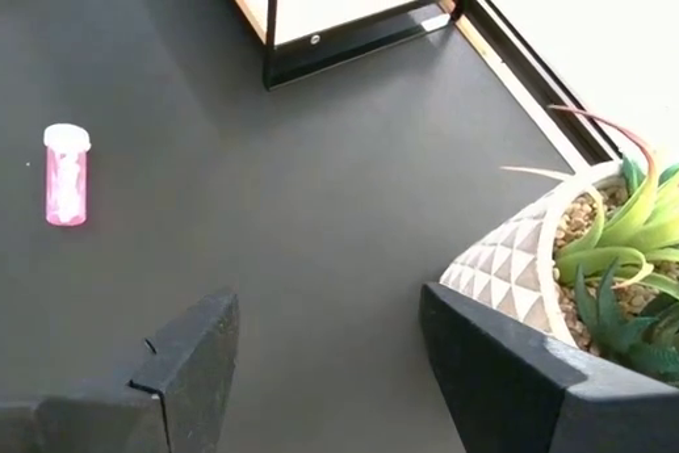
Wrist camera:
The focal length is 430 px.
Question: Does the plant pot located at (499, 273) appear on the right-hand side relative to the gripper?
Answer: Yes.

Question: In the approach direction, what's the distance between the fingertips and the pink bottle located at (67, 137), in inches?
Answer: About 7.4 inches.

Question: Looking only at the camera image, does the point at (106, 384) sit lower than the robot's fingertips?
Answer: Yes.

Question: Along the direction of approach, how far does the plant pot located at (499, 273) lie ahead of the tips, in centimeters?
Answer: About 8.7 centimeters.

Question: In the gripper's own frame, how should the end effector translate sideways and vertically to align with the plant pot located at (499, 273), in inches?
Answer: Right: 3.3 inches, down: 1.3 inches.

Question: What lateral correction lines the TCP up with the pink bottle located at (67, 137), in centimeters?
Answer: Left: 16.3 centimeters.

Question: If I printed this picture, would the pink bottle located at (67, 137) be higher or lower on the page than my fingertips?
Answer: Higher.

